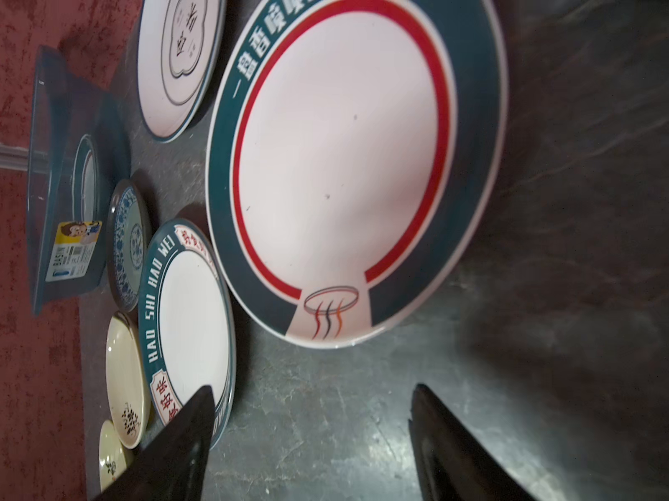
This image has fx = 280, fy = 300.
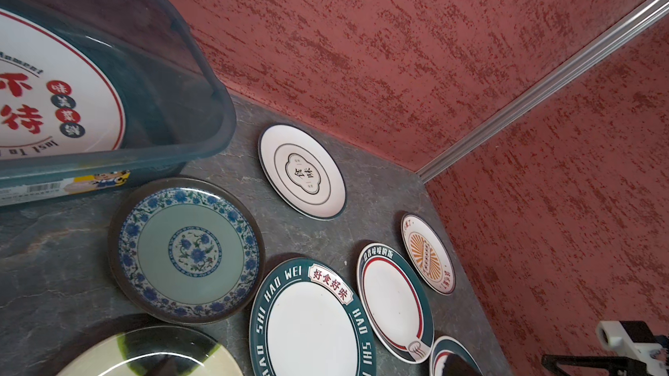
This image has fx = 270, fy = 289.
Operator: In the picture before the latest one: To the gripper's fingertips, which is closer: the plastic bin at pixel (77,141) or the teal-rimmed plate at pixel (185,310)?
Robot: the teal-rimmed plate
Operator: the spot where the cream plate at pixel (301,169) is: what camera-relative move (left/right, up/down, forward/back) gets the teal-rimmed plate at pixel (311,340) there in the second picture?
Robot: 0.7 in to the left, then 8.3 in up, then 5.7 in forward
